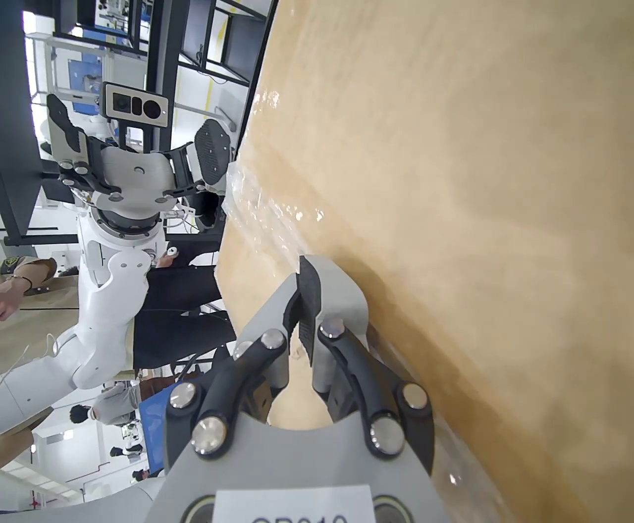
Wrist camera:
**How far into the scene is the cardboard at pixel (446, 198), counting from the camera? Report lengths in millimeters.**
84

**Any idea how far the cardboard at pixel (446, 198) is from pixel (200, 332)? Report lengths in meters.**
0.895

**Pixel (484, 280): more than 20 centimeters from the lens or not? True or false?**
false

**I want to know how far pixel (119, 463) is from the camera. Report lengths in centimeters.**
373.6

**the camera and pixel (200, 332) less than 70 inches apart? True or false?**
true

